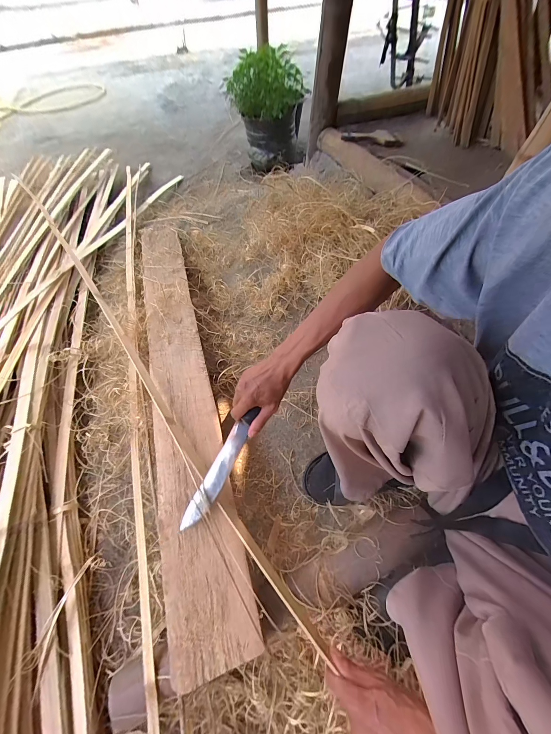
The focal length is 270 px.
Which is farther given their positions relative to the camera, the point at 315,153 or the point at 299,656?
the point at 315,153

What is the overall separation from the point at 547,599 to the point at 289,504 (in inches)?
15.69

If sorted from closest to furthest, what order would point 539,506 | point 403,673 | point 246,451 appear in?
point 539,506 → point 403,673 → point 246,451

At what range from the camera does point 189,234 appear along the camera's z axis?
967mm

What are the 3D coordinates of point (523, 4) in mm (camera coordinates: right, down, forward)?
(661, -965, 724)

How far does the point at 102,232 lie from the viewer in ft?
3.133

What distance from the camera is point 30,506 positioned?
49.2 centimetres

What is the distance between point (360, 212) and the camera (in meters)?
0.818

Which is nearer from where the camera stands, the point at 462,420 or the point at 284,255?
the point at 462,420

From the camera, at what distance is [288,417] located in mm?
645

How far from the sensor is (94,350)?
0.699m

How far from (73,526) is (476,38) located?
1726mm

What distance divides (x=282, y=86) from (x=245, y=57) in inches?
6.59

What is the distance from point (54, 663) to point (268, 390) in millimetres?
519

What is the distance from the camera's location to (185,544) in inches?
16.93

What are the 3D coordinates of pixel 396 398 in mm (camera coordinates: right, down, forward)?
(81, 21, 181)

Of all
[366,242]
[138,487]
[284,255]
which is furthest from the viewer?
[284,255]

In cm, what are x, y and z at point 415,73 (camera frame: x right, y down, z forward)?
(55.1, -115.5, 106.8)

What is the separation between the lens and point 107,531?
53.1 centimetres

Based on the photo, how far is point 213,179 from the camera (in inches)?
49.01

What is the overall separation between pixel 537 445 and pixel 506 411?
0.039 metres

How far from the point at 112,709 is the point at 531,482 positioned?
23.99 inches

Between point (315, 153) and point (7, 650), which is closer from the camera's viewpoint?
point (7, 650)
